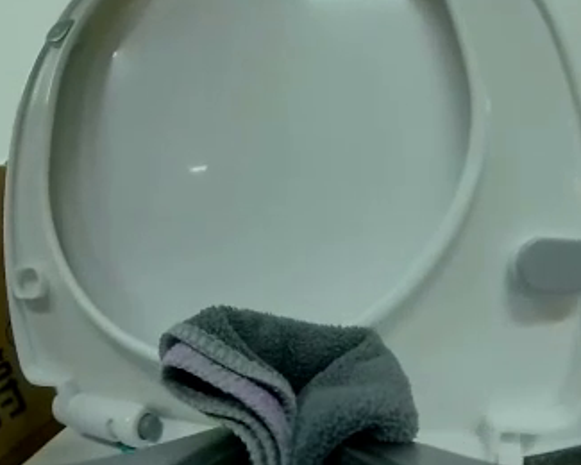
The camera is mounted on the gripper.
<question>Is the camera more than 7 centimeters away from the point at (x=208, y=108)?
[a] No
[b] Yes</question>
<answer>b</answer>
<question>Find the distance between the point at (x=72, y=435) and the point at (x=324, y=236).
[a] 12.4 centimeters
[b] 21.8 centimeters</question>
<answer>b</answer>
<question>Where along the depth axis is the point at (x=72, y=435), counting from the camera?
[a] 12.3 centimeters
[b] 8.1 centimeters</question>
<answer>a</answer>
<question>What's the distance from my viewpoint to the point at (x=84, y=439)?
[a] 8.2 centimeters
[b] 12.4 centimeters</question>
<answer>b</answer>
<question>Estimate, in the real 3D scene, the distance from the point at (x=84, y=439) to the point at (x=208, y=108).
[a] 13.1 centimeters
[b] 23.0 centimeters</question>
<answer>b</answer>
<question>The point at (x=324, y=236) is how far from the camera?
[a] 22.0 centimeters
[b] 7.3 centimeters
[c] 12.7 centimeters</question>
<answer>c</answer>
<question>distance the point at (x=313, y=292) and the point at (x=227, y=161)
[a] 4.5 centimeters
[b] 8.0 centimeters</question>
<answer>b</answer>
